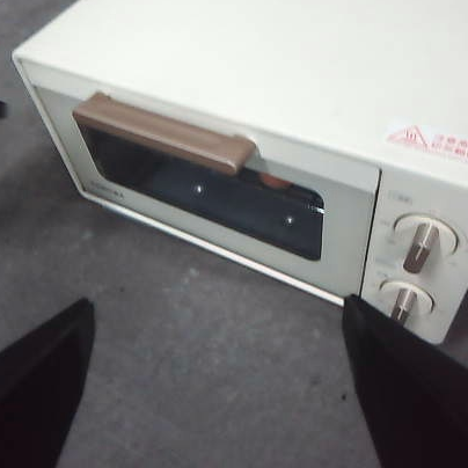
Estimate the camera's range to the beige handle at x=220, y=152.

13.1 in or so.

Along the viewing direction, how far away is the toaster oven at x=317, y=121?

I'd say 12.7 in.

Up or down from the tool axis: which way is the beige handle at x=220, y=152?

Move down.

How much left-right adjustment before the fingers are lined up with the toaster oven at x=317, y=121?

About 2.4 in to the right, I think.

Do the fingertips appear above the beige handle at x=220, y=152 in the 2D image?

No.

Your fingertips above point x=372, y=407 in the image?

Yes.

